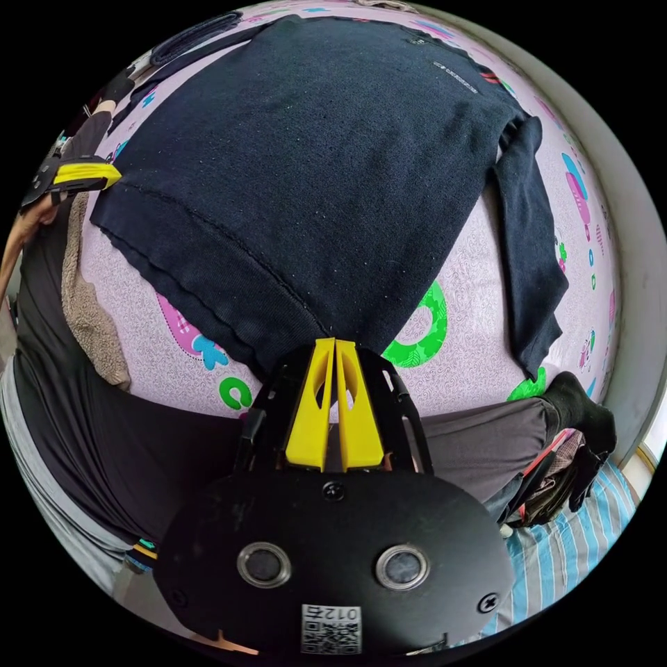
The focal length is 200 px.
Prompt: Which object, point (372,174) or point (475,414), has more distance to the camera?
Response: point (475,414)

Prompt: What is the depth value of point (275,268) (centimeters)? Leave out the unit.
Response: 23.1

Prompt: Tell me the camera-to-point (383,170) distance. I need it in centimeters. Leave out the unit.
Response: 19.9

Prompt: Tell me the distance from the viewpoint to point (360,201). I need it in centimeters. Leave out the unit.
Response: 21.3

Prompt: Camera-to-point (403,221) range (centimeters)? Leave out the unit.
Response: 22.2

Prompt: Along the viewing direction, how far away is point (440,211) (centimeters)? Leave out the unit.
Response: 21.6

